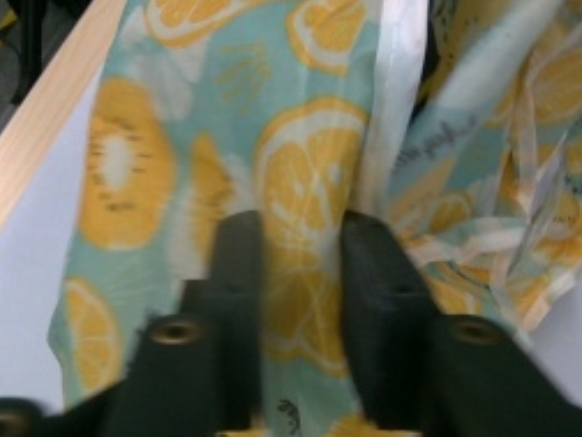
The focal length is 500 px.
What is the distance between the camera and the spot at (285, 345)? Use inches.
~4.2 in

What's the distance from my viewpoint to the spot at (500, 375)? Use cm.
~6.4 cm

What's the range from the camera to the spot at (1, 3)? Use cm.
~144.6 cm

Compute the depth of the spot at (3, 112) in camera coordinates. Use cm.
~126.4 cm

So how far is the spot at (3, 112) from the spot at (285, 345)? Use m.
~1.419 m

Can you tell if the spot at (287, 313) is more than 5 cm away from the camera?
yep

